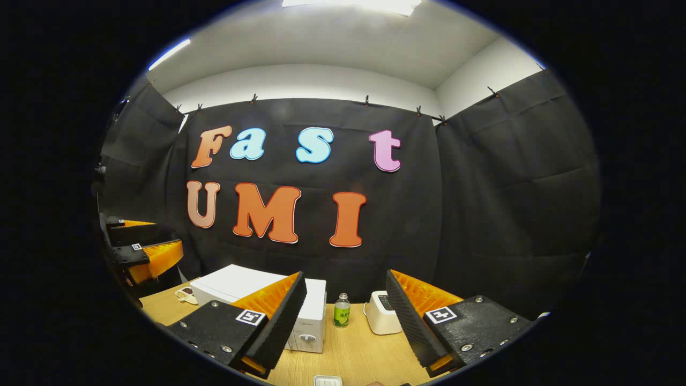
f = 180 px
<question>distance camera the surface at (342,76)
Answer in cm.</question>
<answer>Roughly 136.1 cm from the viewpoint.</answer>
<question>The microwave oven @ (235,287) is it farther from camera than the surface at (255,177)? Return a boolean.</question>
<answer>false</answer>
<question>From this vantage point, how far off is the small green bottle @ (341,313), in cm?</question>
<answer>47.4 cm from the camera.</answer>
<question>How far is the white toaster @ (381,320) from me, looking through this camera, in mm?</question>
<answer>The depth is 405 mm.</answer>
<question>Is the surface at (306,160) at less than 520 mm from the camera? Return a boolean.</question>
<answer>false</answer>
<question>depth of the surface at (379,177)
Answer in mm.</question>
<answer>Depth: 830 mm.</answer>
